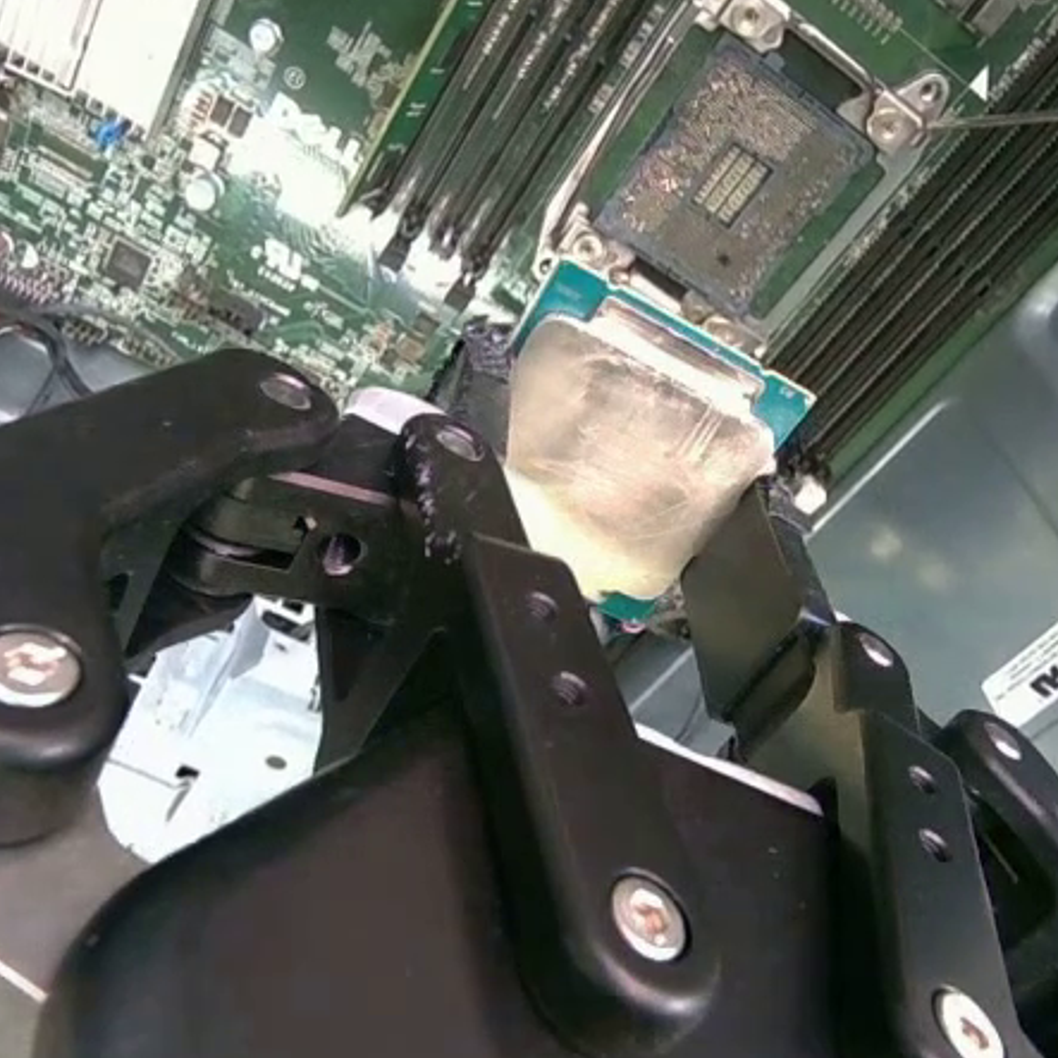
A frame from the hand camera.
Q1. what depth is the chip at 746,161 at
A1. About 25.0 centimeters.

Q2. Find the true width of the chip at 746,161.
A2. About 4.9 centimeters.

